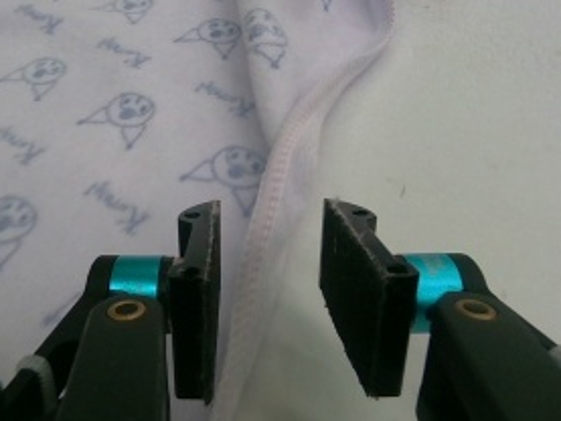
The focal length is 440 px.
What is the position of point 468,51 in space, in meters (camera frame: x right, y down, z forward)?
(0.075, -0.064, 0.190)

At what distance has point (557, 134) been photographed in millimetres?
163

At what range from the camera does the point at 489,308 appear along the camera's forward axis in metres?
0.070

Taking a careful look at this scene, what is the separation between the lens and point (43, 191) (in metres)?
0.138

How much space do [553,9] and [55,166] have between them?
0.710 feet

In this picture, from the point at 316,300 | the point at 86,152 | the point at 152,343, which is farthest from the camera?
the point at 86,152

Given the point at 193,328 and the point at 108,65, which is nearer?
the point at 193,328

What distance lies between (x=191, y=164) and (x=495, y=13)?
0.504 feet

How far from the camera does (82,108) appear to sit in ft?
0.546

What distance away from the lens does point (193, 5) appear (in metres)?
0.209

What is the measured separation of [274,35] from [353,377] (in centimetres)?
12.3

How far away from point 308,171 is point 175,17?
4.78 inches

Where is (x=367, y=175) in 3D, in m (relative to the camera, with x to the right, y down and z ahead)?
(0.028, -0.012, 0.151)

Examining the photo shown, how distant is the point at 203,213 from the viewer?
0.091 m

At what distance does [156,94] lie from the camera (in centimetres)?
17.1

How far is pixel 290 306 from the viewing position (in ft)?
0.359

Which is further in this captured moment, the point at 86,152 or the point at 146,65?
the point at 146,65

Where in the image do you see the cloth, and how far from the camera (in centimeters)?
(1,132), 15.9 centimeters
